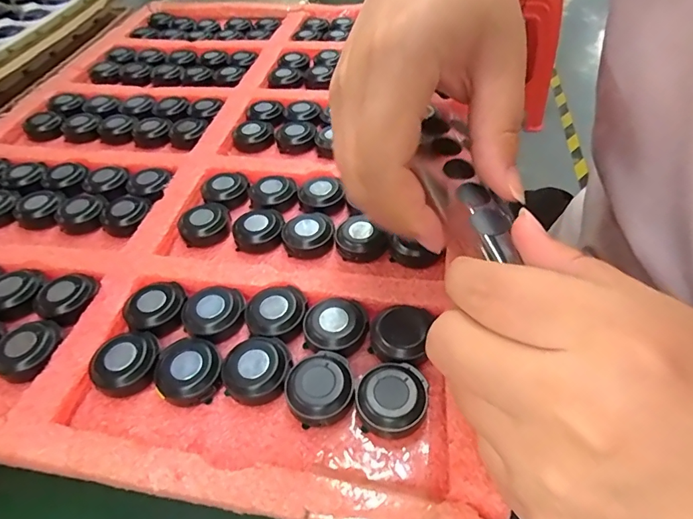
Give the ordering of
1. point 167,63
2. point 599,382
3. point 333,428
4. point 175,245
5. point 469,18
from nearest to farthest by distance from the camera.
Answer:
point 599,382 → point 469,18 → point 333,428 → point 175,245 → point 167,63

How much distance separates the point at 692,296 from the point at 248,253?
22.4 centimetres

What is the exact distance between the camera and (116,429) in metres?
0.190

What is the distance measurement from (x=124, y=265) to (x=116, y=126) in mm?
166

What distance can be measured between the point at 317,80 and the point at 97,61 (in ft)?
0.729

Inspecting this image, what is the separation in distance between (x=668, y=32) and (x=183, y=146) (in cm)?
30.3

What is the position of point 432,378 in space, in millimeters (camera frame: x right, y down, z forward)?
(39, 54, 197)

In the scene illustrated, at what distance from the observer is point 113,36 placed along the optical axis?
46.7 cm

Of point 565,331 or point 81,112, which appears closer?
point 565,331

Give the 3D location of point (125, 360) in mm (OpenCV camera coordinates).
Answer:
(-100, 46, 198)

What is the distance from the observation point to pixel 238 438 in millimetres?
186

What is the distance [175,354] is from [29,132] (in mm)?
267

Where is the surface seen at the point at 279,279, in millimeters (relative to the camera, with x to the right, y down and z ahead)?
(-35, 11, 228)

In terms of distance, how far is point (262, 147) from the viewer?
326mm

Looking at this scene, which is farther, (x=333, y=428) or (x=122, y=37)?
(x=122, y=37)

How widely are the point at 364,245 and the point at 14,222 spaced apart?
231mm

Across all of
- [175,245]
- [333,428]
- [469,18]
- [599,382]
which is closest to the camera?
[599,382]

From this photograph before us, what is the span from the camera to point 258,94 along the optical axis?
1.216 feet

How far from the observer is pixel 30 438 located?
176mm

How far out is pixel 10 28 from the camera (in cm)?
44.3

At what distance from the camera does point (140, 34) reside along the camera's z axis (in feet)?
1.537

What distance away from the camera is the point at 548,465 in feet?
0.384
